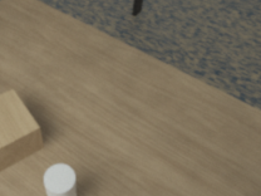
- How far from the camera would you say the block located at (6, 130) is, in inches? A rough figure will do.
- 12 in
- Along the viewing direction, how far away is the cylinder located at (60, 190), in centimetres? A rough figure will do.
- 25 cm
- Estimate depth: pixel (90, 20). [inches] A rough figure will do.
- 79 in
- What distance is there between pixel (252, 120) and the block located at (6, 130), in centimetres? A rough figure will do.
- 32 cm
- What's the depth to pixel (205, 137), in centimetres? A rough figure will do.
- 39 cm
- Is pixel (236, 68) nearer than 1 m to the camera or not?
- no
